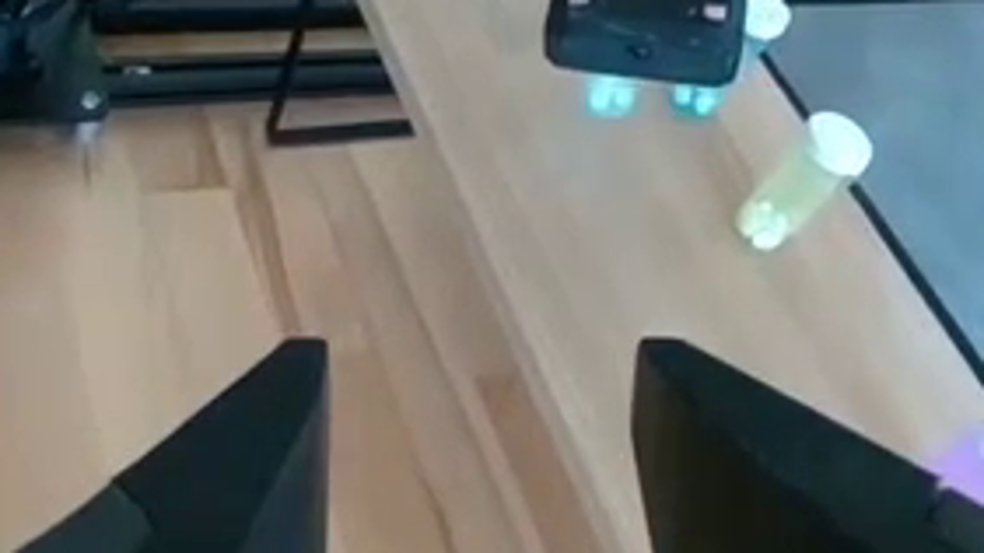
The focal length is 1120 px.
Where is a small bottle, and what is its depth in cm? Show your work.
Pixel: (817, 173)
Edges: (744, 236), (855, 124)
Apparent size = √((855 − 744)² + (236 − 124)²) = 158 px
Actual size ≈ 6.5 cm
Distance = focal length × actual size / apparent size = 1120 × 6.5 / 158 = 46.1 cm
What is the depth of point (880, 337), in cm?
46.3
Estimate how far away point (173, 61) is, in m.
0.62
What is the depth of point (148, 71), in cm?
61.7
